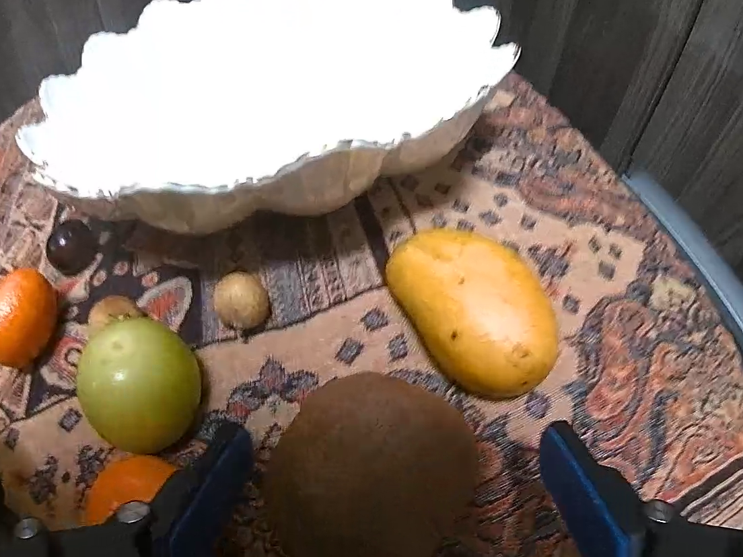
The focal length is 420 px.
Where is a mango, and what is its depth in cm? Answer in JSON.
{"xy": [476, 305], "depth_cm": 13.5}
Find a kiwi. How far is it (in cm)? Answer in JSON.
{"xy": [372, 475], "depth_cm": 9.6}
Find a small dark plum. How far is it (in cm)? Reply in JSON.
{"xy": [73, 247], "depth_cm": 16.4}
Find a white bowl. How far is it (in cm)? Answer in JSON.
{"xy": [278, 95], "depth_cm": 24.1}
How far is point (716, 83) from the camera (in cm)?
20.5
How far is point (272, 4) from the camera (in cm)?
25.8
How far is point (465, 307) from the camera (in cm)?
13.6
